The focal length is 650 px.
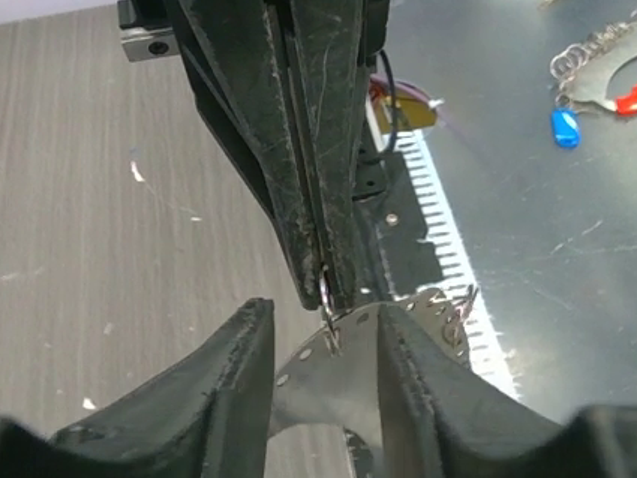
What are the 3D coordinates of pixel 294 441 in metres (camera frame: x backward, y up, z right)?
(-0.473, -0.147, -0.017)

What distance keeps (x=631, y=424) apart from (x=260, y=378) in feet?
0.33

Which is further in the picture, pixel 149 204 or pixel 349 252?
pixel 149 204

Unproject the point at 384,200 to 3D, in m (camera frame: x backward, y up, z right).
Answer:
(-0.587, 0.035, 0.060)

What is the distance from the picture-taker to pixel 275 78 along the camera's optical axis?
0.14 meters

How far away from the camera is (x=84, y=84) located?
0.71 metres

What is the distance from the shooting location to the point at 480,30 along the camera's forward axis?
71.0 centimetres

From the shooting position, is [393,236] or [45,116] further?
[45,116]

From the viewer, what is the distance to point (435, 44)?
0.70 metres

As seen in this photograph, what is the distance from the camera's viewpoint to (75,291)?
1.849 ft

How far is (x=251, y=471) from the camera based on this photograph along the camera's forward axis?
117 millimetres

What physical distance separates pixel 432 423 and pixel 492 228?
0.50 metres

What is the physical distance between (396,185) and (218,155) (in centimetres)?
17.9

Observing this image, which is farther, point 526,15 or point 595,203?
point 526,15

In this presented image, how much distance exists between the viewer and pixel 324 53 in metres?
0.14

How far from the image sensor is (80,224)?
604 mm

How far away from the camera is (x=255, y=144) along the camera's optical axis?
14.5 cm

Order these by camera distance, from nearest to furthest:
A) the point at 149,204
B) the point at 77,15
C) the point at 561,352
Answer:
the point at 561,352 → the point at 149,204 → the point at 77,15

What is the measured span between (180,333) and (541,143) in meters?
0.38

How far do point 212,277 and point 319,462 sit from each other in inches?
7.23

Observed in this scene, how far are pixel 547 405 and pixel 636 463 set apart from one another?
475mm

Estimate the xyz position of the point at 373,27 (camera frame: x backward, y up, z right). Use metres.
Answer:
(-0.185, 0.061, 0.016)

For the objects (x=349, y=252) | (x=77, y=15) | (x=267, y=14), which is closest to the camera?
(x=267, y=14)
